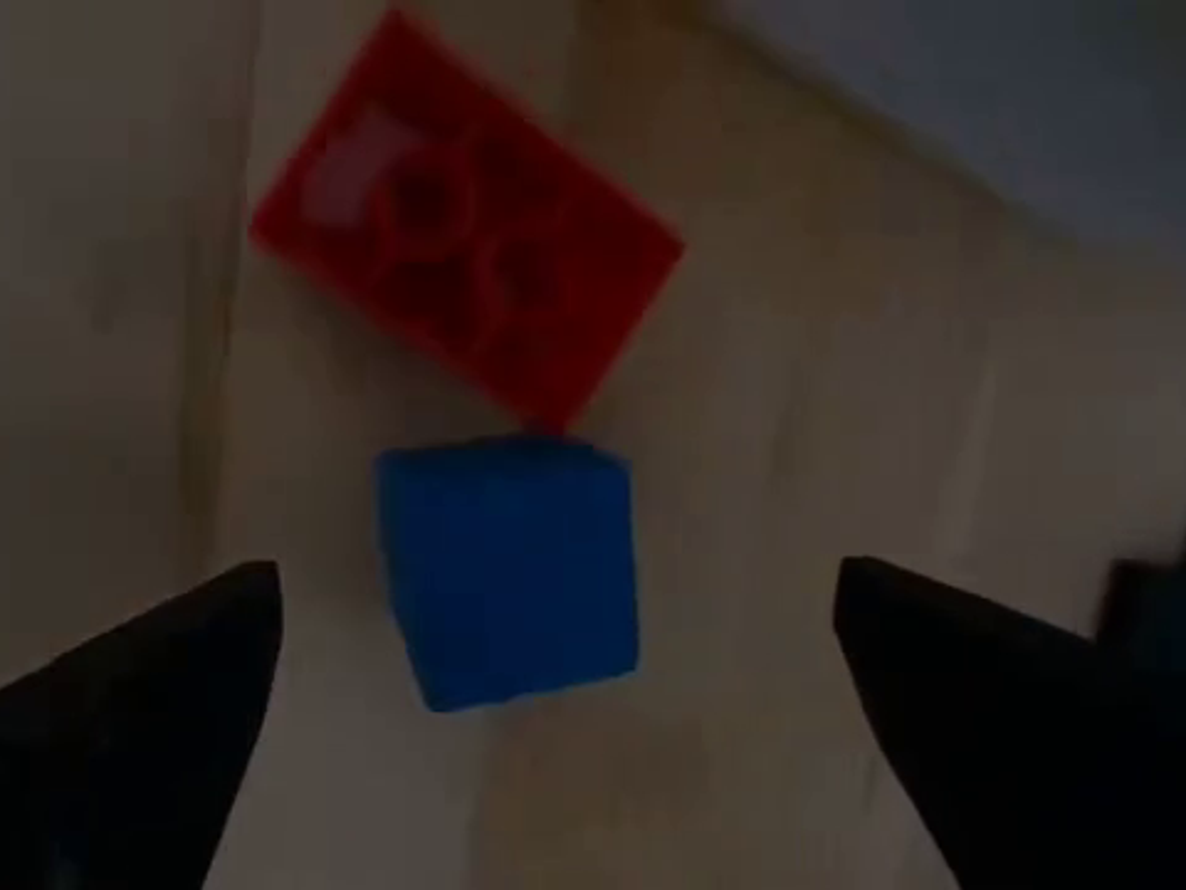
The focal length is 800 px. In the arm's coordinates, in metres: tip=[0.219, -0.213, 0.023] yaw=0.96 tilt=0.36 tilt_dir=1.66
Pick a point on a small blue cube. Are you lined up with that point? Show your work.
Small blue cube: at (505, 569)
Going straight down, the gripper lands at: (563, 592)
Offset right in the image: about -0.009 m
Offset up in the image: about 0.004 m
Image right, in the arm's axes = (cos(yaw), sin(yaw)) = (cos(0.96), sin(0.96)) = (0.574, 0.819)
Image up, in the arm's axes = (-sin(yaw), cos(yaw)) = (-0.819, 0.574)
Move = offset right * image right + offset up * image up = -0.009 * (0.574, 0.819) + 0.004 * (-0.819, 0.574) = (-0.008, -0.005) m
Goal = tip + move = (0.219, -0.213) + (-0.008, -0.005) = (0.211, -0.218) m
Length of the move = sqrt((-0.008)^2 + (-0.005)^2) = 0.009 m
Lined up (within 0.02 m)? 0.009 < 0.02, so yes
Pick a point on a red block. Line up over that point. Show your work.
Red block: at (465, 221)
Going straight down, the gripper lands at: (563, 592)
Offset right in the image: about -0.012 m
Offset up in the image: about 0.049 m
Image right, in the arm's axes = (cos(yaw), sin(yaw)) = (cos(0.96), sin(0.96)) = (0.574, 0.819)
Image up, in the arm's axes = (-sin(yaw), cos(yaw)) = (-0.819, 0.574)
Move = offset right * image right + offset up * image up = -0.012 * (0.574, 0.819) + 0.049 * (-0.819, 0.574) = (-0.047, 0.018) m
Goal = tip + move = (0.219, -0.213) + (-0.047, 0.018) = (0.172, -0.195) m
Length of the move = sqrt((-0.047)^2 + 0.018^2) = 0.050 m
Lined up already (within 0.02 m)? 0.050 >= 0.02, so no
